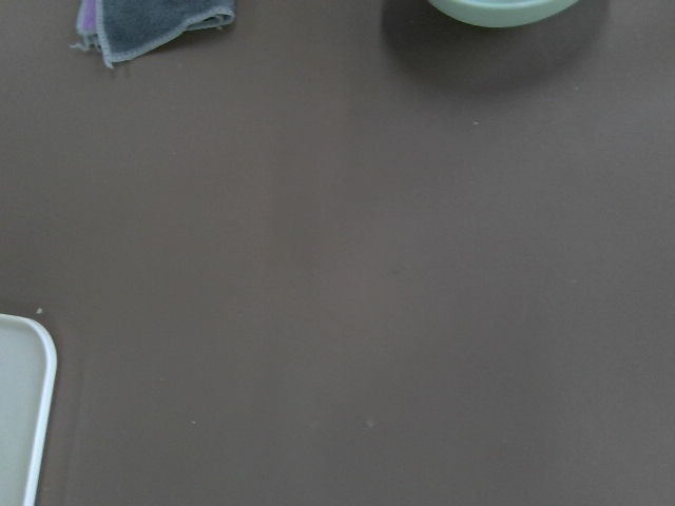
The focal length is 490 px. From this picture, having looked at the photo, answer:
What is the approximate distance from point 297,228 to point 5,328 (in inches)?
9.43

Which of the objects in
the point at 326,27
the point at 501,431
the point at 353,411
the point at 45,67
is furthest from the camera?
the point at 45,67

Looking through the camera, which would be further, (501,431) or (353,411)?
(353,411)

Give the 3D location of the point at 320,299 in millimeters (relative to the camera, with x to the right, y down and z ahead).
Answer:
(-12, 31, 308)

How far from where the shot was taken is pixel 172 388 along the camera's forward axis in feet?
1.076

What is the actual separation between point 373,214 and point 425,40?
0.115 metres

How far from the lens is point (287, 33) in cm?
33.3

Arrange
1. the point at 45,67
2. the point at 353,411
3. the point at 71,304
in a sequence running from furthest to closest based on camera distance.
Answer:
1. the point at 45,67
2. the point at 71,304
3. the point at 353,411

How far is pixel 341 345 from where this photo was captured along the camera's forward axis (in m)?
0.302

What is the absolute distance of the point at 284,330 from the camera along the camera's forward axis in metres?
0.313

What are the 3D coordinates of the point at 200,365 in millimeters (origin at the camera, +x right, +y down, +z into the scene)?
(-92, 76, 324)

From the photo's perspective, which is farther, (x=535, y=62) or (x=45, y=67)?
(x=45, y=67)

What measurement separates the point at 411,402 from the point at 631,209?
16.5cm

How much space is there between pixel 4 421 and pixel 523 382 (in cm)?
36.3

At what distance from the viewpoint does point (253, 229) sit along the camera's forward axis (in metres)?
0.325

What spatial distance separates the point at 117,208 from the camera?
353mm

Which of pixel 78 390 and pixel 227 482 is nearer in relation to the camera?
pixel 227 482

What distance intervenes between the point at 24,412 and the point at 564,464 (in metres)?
0.362

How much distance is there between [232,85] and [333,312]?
0.173 metres

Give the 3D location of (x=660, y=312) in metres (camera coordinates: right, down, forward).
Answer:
(0.173, 0.033, 0.262)

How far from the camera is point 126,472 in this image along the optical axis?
1.083 feet

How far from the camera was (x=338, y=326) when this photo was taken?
0.997 feet

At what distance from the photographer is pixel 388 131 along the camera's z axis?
1.011ft
